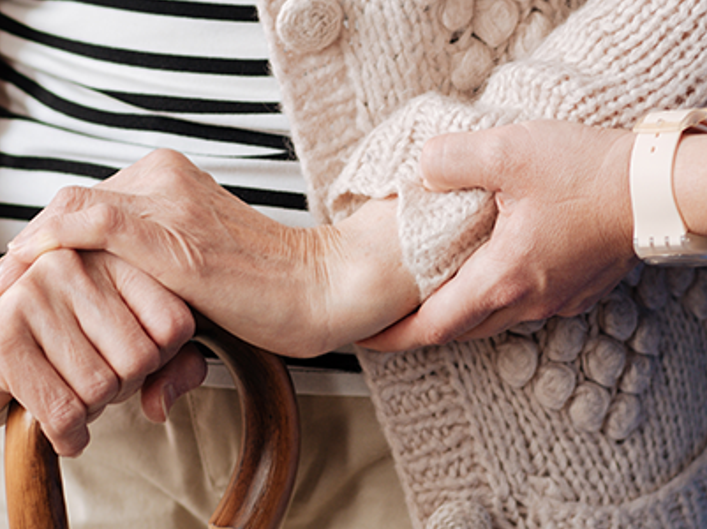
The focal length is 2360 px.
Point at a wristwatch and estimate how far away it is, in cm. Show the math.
Pixel: (658, 194)
Endpoints: (656, 113), (677, 263)
Apparent size = √((677 - 656)² + (263 - 113)²) = 151 px
Physical size ≈ 5.9 cm
Distance from the camera = focal length · physical size / apparent size = 2360 · 5.9 / 151 = 92.2 cm
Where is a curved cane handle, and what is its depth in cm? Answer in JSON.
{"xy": [258, 441], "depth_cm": 93.8}
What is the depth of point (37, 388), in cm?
91.7
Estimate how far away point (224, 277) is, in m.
0.924
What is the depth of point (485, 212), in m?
0.925
